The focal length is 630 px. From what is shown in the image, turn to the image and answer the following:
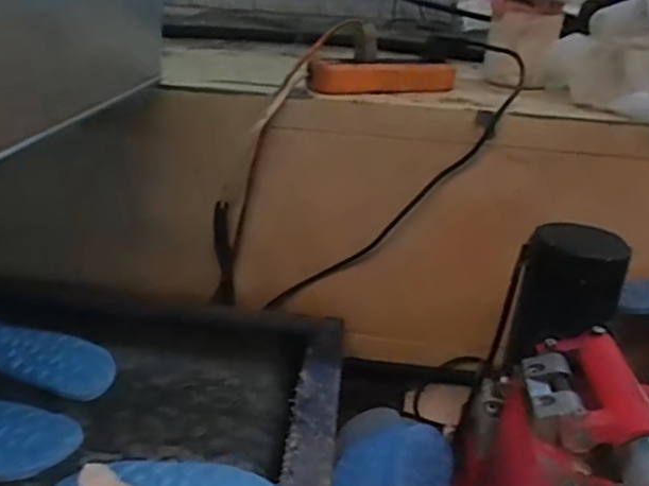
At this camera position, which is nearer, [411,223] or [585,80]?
[585,80]

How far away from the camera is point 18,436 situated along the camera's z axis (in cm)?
56.0

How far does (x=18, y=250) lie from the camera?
757 millimetres

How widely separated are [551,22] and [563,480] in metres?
0.540

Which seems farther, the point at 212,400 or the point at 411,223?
the point at 411,223

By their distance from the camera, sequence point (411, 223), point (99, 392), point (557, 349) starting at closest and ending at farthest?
point (557, 349), point (99, 392), point (411, 223)

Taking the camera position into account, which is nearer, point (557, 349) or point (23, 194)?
point (557, 349)

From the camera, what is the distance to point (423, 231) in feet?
2.646

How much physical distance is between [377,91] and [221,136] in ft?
0.603

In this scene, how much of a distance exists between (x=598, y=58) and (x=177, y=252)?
1.734ft

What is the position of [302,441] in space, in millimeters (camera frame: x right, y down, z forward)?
(-21, 185, 581)

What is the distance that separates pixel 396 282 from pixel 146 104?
0.393m

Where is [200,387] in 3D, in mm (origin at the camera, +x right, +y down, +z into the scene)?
(-130, 151, 650)

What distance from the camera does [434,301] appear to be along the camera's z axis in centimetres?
82.5

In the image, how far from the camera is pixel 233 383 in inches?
25.97

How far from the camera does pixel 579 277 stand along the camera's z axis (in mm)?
576

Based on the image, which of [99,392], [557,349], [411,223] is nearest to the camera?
[557,349]

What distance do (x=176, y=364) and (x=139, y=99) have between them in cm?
29.3

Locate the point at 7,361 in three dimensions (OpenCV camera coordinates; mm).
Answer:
(-331, 124, 648)

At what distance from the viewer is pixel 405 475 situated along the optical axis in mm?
603

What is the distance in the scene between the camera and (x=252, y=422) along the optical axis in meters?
0.614

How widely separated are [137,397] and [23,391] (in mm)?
109

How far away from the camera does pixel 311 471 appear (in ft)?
1.804
